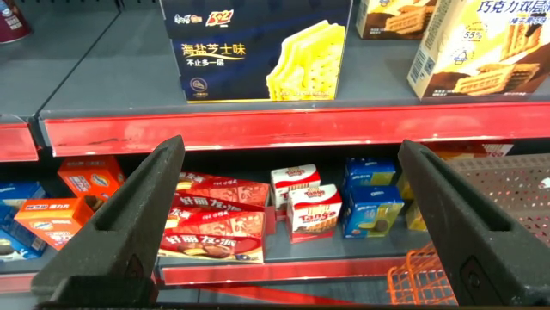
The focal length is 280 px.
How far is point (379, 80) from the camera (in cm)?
35.5
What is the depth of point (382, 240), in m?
0.580
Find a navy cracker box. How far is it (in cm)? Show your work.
Location: (259, 47)
Edges: (174, 51), (342, 51)
Size in the image = 342 - 174 = 168 px
Real size: about 16.5 cm
Depth = focal length * real size / size in the image = 280 * 16.5 / 168 = 27.5 cm
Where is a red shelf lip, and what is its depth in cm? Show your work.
Location: (298, 127)
Edges: (297, 109), (298, 146)
Size in the image = sqrt((298 - 297)^2 + (146 - 109)^2) = 37 px
Real size: about 4.3 cm
Depth = focal length * real size / size in the image = 280 * 4.3 / 37 = 32.5 cm
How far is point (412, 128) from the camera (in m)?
0.341
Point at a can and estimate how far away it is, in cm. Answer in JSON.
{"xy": [14, 26], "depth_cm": 40.9}
